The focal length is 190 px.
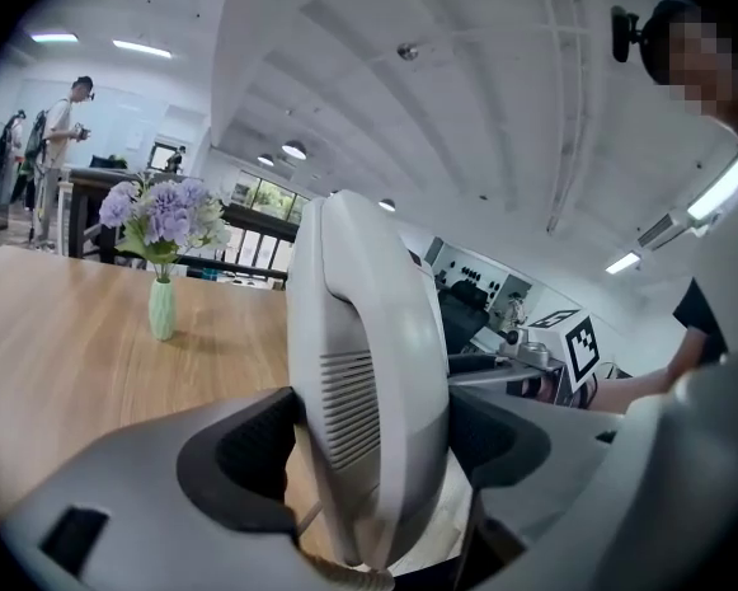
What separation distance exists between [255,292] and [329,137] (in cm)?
548.4

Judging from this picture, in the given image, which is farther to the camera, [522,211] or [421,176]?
[421,176]

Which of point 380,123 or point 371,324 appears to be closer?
point 371,324

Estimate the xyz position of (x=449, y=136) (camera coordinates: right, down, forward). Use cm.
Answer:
(148.8, -297.8, 282.6)

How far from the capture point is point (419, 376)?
0.220 ft

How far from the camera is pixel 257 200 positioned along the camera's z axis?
530.5cm

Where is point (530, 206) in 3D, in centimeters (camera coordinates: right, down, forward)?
(372.8, -206.8, 342.5)

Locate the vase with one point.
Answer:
(160, 305)

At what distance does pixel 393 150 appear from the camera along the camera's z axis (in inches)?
158.19

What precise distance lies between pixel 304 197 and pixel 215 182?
9.587 feet

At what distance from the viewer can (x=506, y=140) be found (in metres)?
2.20

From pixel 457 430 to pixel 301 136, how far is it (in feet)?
21.43

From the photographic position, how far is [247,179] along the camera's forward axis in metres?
4.95

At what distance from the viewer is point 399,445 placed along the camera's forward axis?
2.43 inches

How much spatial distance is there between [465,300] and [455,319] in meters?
0.20

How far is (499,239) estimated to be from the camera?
4.45m

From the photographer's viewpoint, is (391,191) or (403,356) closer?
(403,356)

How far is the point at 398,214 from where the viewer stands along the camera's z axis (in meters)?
6.19
